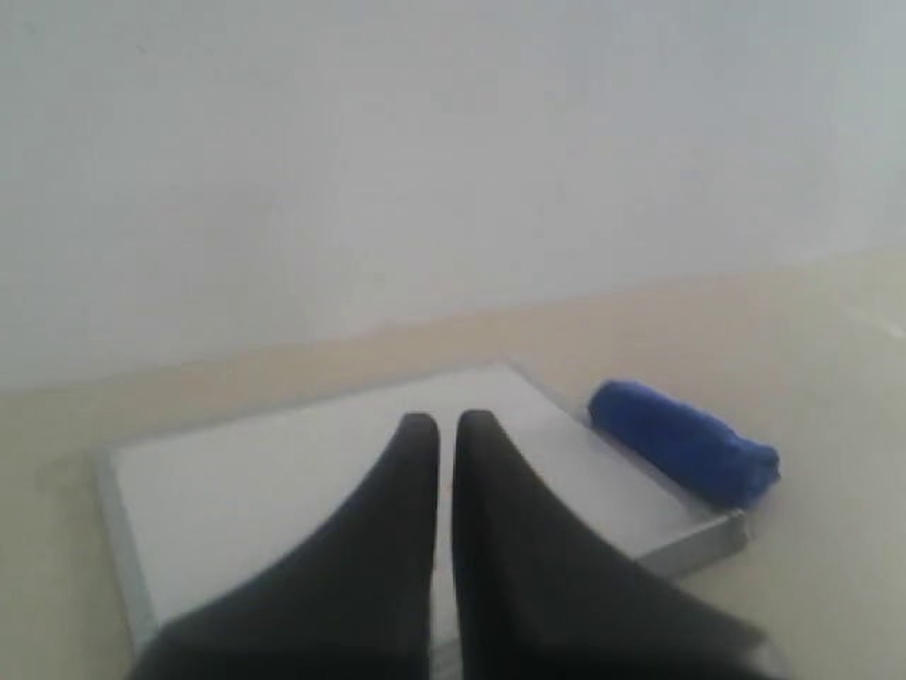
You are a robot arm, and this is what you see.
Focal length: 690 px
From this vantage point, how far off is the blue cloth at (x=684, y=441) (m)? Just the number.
0.575
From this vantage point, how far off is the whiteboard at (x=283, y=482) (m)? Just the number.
0.543
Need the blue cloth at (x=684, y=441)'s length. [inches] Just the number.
6.5
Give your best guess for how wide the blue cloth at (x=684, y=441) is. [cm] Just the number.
6.2
